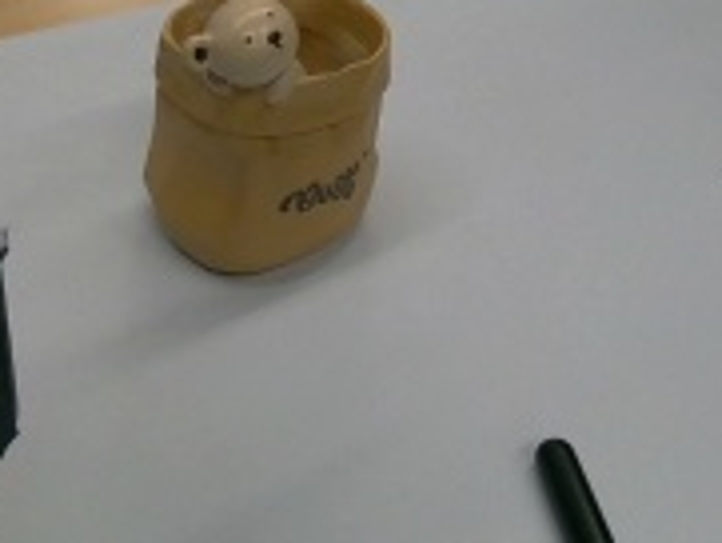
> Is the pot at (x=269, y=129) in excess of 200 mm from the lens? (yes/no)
Yes.
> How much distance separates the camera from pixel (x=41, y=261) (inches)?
11.8
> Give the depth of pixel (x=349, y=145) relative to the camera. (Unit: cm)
29.2
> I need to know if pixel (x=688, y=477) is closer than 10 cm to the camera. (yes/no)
No.
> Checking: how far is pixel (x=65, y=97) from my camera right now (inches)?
14.7
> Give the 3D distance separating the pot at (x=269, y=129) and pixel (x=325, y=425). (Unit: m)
0.092
